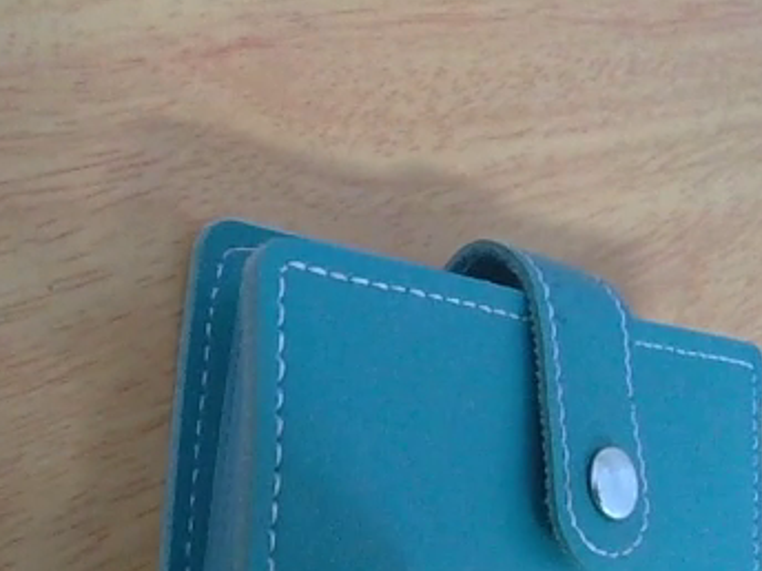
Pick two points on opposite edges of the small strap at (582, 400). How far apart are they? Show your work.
True size ≈ 4.2 cm
Edges: (523, 253), (641, 545)
Size in pixels = √((641 − 523)² + (545 − 253)²) = 315 px
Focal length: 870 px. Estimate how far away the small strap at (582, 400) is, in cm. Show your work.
Distance from the camera = focal length × true size ÷ size in pixels = 870 × 4.2 ÷ 315 = 11.6 cm
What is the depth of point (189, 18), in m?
0.11
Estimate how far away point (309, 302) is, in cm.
9.5
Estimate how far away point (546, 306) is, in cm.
11.1
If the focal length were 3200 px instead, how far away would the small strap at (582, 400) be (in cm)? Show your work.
Distance from the camera = focal length × true size ÷ size in pixels = 3200 × 4.2 ÷ 315 = 42.7 cm
